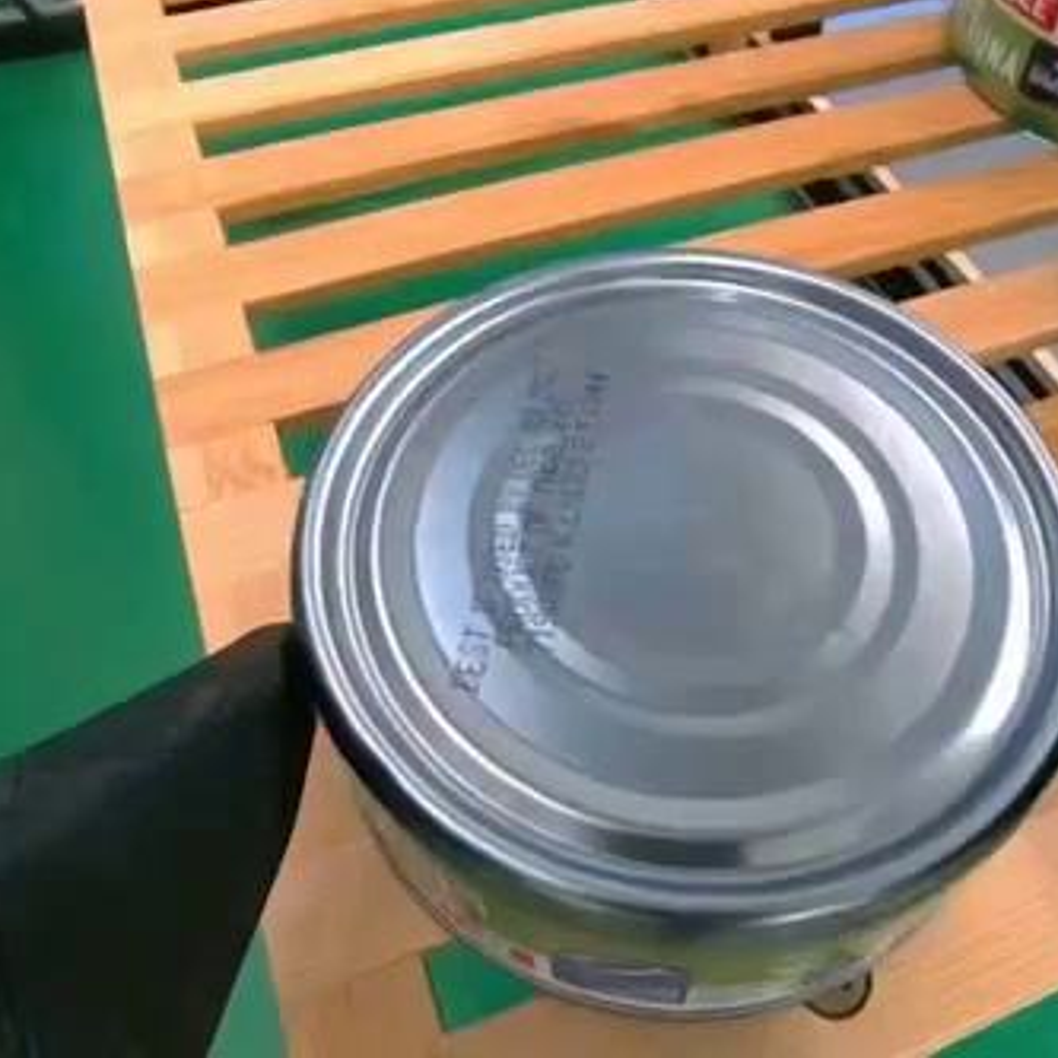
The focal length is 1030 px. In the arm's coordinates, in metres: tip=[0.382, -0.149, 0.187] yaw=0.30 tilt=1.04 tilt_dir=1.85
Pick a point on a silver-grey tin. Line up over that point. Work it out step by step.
Silver-grey tin: at (694, 560)
Spot straight below the gripper: (694, 664)
Gap right in the image ~ -0.002 m
Gap up in the image ~ 0.001 m
Image right, in the arm's axes = (cos(yaw), sin(yaw)) = (cos(0.30), sin(0.30)) = (0.955, 0.296)
Image up, in the arm's axes = (-sin(yaw), cos(yaw)) = (-0.296, 0.955)
Move = gap right * image right + gap up * image up = -0.002 * (0.955, 0.296) + 0.001 * (-0.296, 0.955) = (-0.002, 0.000) m
Goal = tip + move = (0.382, -0.149) + (-0.002, 0.000) = (0.380, -0.149) m
Distance to move = sqrt((-0.002)**2 + 0.000**2) = 0.002 m
Lined up before the move (within 0.02 m)? 0.002 < 0.02, so yes
